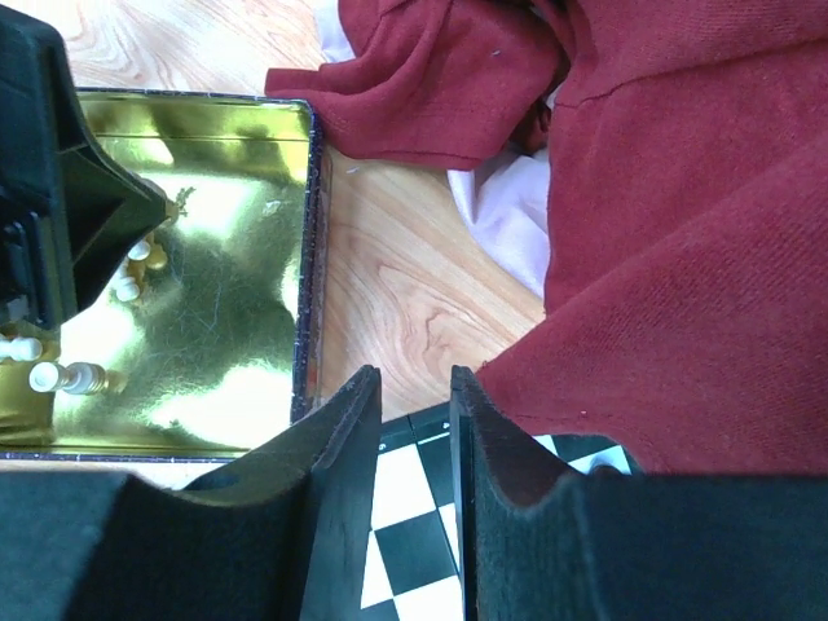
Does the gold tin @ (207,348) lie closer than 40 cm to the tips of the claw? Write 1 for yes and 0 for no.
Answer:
1
